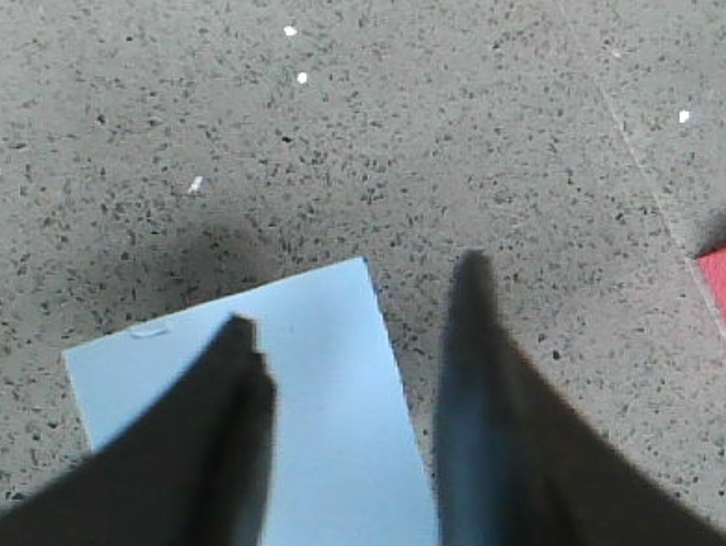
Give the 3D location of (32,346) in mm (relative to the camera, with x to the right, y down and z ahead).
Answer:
(-100, 22, 283)

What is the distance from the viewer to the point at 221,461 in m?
0.094

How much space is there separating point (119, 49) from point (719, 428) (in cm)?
24.5

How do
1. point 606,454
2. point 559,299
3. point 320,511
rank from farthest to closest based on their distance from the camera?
1. point 559,299
2. point 320,511
3. point 606,454

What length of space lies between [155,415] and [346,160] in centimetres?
22.5

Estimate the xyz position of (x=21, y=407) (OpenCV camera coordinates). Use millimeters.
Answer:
(-102, 40, 281)

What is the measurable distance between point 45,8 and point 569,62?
0.614ft

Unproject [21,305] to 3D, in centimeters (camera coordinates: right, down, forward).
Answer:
(-10.5, 1.0, 28.4)

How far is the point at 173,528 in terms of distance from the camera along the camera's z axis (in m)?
0.075

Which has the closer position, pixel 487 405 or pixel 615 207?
pixel 487 405

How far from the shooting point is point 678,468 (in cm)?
32.2

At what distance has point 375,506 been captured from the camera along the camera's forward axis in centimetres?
18.2

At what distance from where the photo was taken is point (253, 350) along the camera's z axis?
112mm

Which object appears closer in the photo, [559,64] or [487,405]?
[487,405]

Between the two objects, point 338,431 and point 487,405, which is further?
point 338,431

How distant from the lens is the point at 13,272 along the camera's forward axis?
285mm

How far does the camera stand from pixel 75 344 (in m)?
0.286

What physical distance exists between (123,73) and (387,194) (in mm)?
98

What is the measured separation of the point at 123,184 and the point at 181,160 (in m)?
0.020

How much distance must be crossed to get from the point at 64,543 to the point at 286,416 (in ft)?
0.354

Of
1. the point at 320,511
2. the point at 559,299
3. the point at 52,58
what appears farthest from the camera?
the point at 559,299

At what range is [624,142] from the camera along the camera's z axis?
33.6 centimetres

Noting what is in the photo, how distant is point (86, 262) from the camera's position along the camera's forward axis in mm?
290
